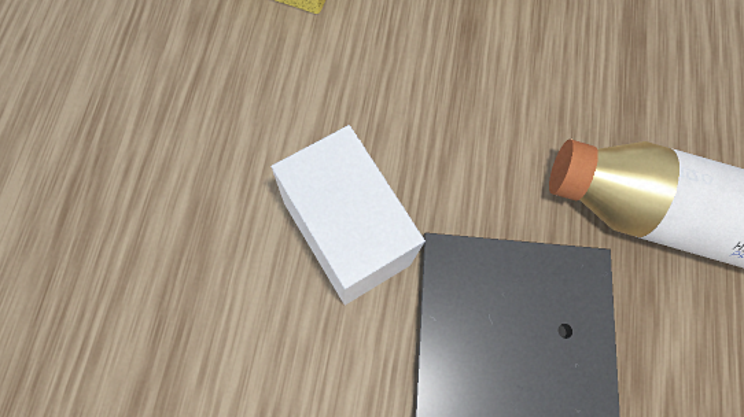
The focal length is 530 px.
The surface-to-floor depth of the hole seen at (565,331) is 8 millimeters.
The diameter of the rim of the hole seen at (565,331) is 7 millimeters.
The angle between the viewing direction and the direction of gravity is 17 degrees.
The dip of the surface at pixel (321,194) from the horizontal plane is 0 degrees.
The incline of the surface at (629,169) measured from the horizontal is 26 degrees.
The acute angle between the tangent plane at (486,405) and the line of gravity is 90 degrees.
